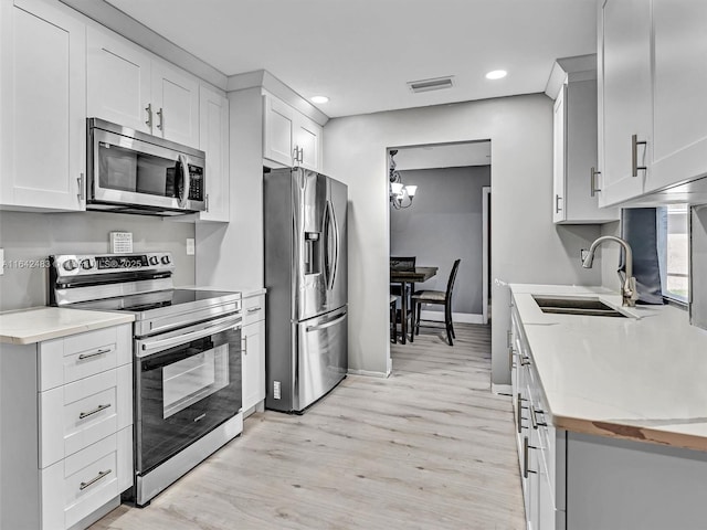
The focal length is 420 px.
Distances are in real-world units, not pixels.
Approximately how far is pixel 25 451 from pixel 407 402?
7.96 ft

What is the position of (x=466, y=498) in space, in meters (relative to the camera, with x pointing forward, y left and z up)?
(2.06, -0.55, -1.14)

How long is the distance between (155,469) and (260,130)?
2.26 metres

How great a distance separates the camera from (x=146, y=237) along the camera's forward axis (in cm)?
282

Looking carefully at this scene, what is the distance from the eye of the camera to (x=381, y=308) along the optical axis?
3971 mm

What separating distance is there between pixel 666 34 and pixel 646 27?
188 millimetres

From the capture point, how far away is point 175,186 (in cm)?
258

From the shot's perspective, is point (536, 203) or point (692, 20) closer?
point (692, 20)

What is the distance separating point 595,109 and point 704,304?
1.78m

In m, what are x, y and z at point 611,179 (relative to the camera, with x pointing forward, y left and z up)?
(1.68, -1.03, 0.34)

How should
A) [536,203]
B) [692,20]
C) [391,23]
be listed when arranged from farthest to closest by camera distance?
[536,203]
[391,23]
[692,20]

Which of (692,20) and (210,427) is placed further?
(210,427)

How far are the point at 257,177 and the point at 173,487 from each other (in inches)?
80.3

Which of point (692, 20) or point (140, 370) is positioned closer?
point (692, 20)

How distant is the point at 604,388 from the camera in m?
0.97

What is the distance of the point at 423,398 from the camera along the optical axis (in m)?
3.42

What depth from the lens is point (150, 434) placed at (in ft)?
6.64

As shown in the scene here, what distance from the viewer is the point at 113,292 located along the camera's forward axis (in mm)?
2490

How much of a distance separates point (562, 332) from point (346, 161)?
2.87m

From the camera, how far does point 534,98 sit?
3.43m

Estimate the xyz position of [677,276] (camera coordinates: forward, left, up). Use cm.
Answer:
(213, -164, -6)

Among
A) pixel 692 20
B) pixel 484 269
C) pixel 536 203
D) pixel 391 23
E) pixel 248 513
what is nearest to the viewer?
pixel 692 20

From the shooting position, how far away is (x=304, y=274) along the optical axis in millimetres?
3146
